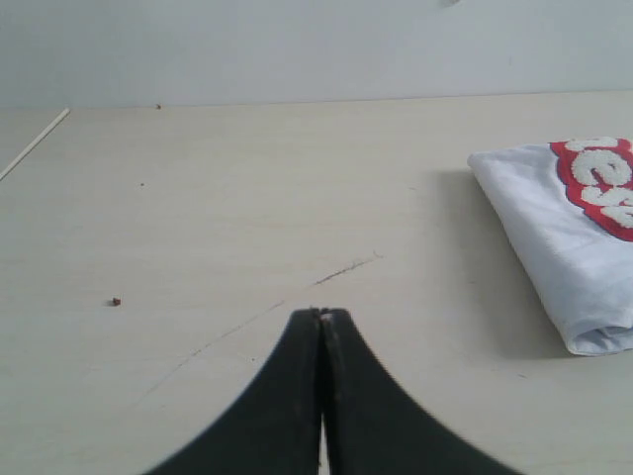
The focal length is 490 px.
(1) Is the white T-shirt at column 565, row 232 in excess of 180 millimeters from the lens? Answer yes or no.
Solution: yes
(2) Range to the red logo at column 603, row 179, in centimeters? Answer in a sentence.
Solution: Seen from the camera, the red logo at column 603, row 179 lies at a depth of 39.0 centimeters.
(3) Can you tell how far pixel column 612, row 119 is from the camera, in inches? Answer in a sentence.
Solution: Seen from the camera, pixel column 612, row 119 lies at a depth of 22.6 inches.
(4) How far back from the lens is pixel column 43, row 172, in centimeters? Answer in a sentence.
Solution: From the lens, pixel column 43, row 172 is about 53.3 centimeters away.
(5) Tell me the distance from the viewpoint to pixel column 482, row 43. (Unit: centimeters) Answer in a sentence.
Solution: Relative to the camera, pixel column 482, row 43 sits at a depth of 61.8 centimeters.
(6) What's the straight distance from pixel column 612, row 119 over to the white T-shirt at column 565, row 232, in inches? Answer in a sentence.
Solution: The straight-line distance between pixel column 612, row 119 and the white T-shirt at column 565, row 232 is 12.1 inches.
